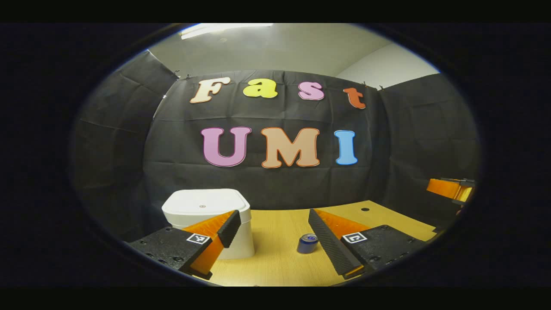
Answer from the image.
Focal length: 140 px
Q1. How far away does the small blue pop can seen at (307, 243) sit from the point where this was shot?
A1. 357 millimeters

Q2. Looking at this photo, what's the depth of point (171, 178)?
A2. 721 millimeters

Q3. Looking at this photo, is point (254, 84) or the white garbage bin seen at (206, 210) farther from where the picture was taken?
A3. Point (254, 84)

Q4. Which of the two, point (335, 246) or point (219, 124), is further from the camera?
A4. Point (219, 124)

Q5. Which has more distance from the camera: point (167, 129) or point (264, 67)?
A5. Point (264, 67)

Q6. How far off is point (376, 211) from whoever took this picture?
A6. 670 millimeters

Q7. How far does the small blue pop can seen at (307, 243) sit from the white garbage bin seen at (206, 210)?
A7. 342 millimeters

